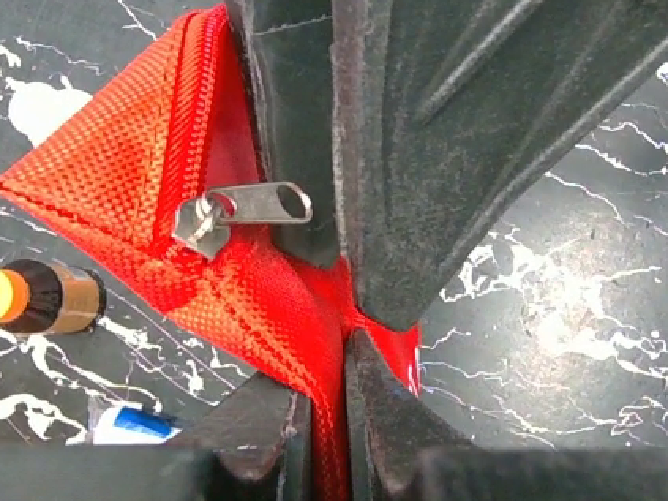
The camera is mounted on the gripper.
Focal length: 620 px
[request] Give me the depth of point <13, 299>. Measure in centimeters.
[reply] 32.3 centimetres.
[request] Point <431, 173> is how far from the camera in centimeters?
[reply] Roughly 9.3 centimetres from the viewpoint.
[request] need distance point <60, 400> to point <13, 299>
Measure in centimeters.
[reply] Straight line: 11.8 centimetres.
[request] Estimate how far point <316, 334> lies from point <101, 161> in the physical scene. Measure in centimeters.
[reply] It's about 4.7 centimetres.
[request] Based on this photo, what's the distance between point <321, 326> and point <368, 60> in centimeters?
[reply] roughly 5.3 centimetres
